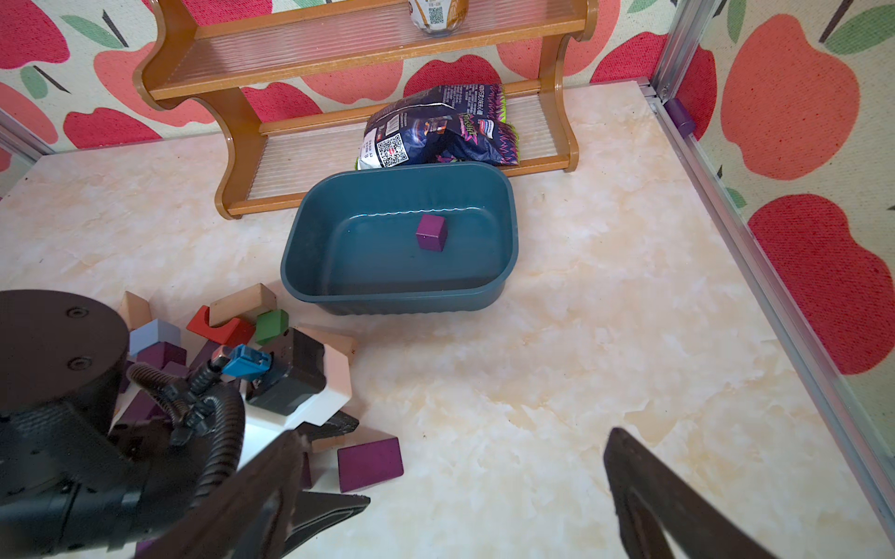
**Question:** my fingertips and the blue plug at column 245, row 362: how far apart? A rough figure will do.
**Answer:** 6 inches

